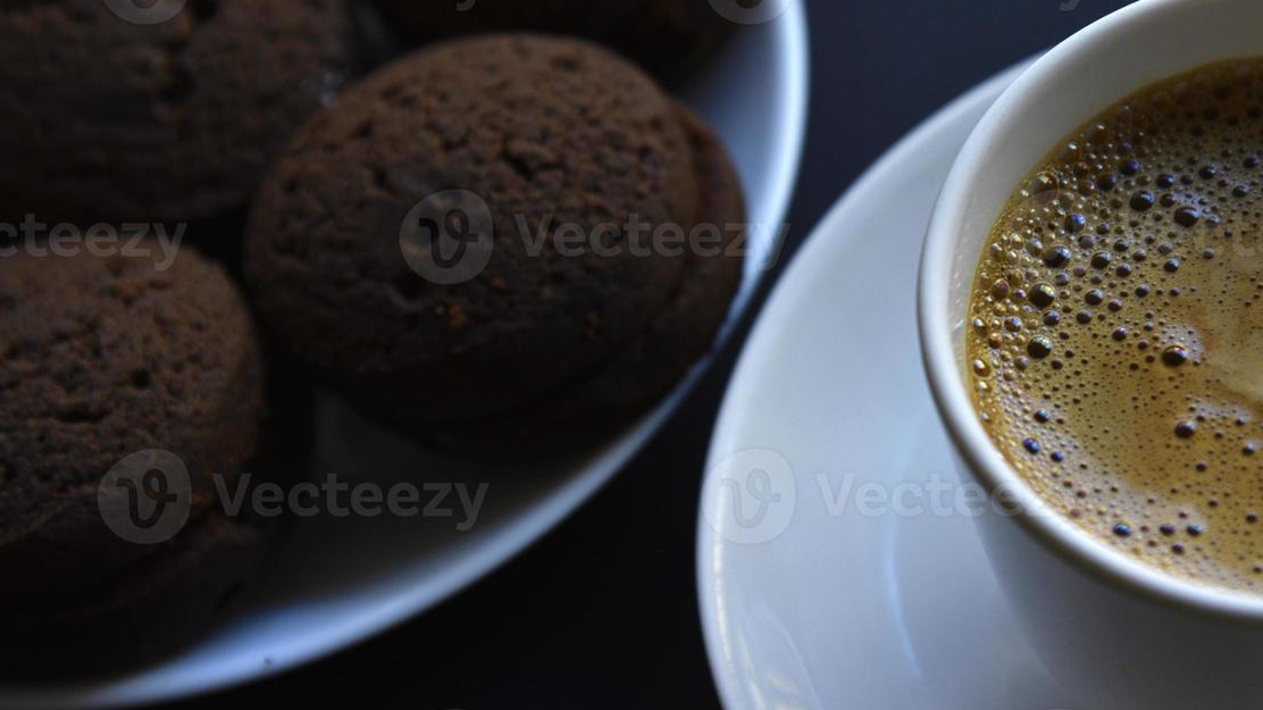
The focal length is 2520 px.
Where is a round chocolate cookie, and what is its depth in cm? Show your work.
Pixel: (476, 225)
Endpoints: (262, 311), (700, 134)
Size in pixels = sqrt((700 - 262)^2 + (311 - 134)^2) = 472 px
Real size ≈ 5.3 cm
Distance from the camera = focal length * real size / size in pixels = 2520 * 5.3 / 472 = 28.3 cm
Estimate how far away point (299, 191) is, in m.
0.290
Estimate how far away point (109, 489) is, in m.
0.271
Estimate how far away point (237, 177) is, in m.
0.303
